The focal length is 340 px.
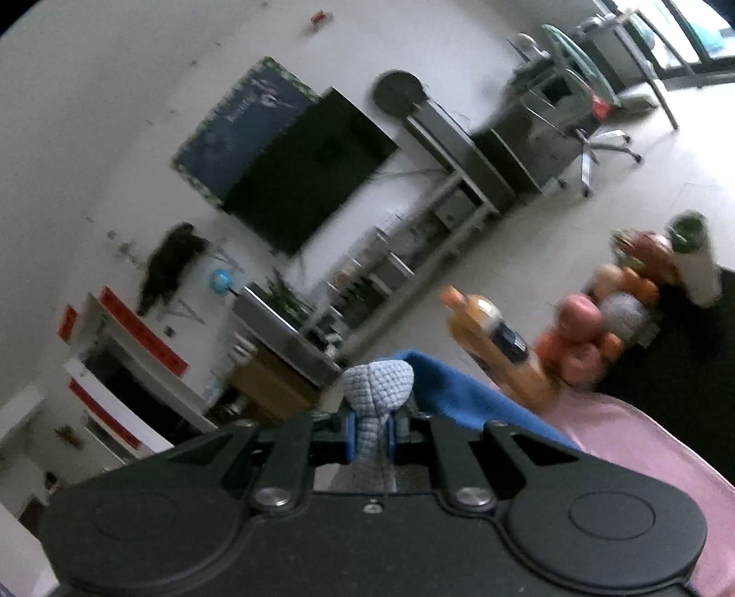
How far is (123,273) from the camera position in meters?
2.287

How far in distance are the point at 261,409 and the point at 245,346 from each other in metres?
0.489

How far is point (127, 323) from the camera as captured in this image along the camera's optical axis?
243.4 centimetres

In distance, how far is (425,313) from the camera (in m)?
2.189

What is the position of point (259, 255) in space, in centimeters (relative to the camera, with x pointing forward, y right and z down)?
(235.0, -84.1, -46.0)

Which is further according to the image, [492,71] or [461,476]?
[492,71]

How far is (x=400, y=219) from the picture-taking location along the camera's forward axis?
7.513 feet

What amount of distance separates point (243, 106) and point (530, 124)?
6.534ft

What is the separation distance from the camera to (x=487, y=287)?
1.814m

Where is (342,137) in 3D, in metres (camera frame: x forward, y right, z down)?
(2.094, -0.220, -1.238)

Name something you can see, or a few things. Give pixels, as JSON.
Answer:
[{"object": "blue cloth", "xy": [464, 392]}]

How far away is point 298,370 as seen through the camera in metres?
2.485

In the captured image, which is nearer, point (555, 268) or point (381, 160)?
point (555, 268)

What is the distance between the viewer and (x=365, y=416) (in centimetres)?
11.3

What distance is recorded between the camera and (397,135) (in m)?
2.144

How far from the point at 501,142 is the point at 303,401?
2.221m

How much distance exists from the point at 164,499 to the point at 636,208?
1745 mm
